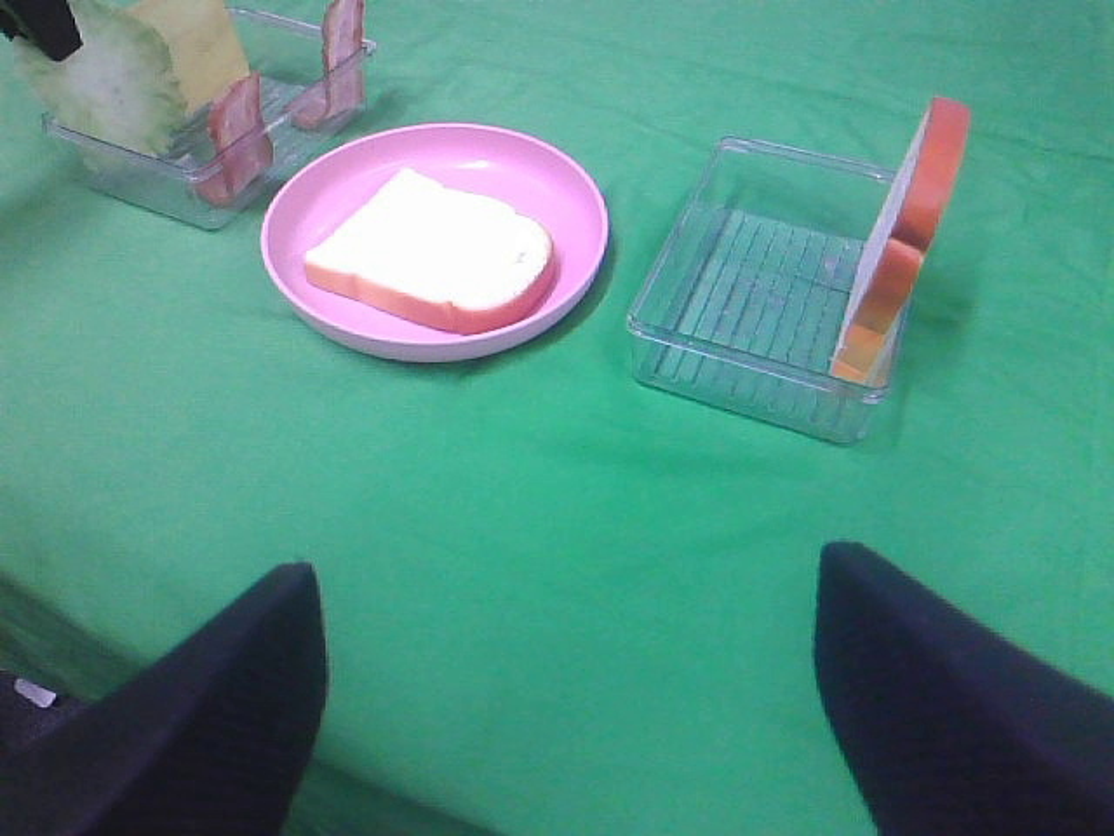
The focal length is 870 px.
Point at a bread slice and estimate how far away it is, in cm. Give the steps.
Position in the image: (442, 256)
Opposite edges: (343, 221), (545, 292)
Span in pixels = √((545 - 343)² + (292 - 221)²) = 214 px
Actual span ≈ 13.0 cm
Depth = focal length · actual span / span in pixels = 870 · 13.0 / 214 = 52.9 cm
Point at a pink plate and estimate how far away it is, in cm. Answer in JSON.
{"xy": [512, 166], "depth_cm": 58.8}
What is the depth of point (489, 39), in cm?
72.8
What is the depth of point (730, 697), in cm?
36.2
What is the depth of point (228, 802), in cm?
8.9
